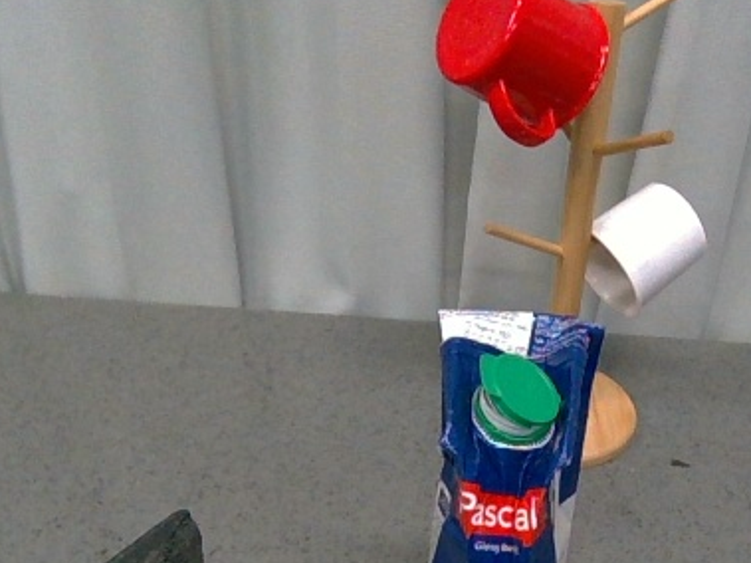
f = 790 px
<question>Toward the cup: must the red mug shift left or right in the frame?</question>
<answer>right</answer>
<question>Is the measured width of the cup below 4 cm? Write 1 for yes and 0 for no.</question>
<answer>0</answer>
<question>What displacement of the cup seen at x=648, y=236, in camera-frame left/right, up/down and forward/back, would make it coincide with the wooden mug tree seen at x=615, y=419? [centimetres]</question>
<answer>left by 0.7; down by 12.0; forward by 7.3</answer>
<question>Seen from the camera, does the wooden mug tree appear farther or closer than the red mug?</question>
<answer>farther</answer>
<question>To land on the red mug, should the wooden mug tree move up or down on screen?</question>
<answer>up</answer>
